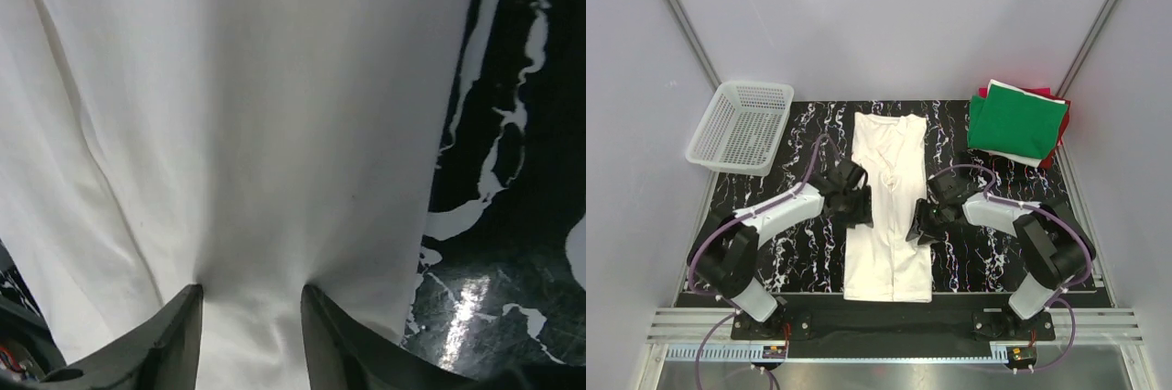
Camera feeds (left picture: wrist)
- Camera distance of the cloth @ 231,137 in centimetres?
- The camera is 12.3 centimetres from the cloth @ 231,137.
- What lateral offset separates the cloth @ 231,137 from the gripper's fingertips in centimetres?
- Roughly 0.6 centimetres left for the cloth @ 231,137.
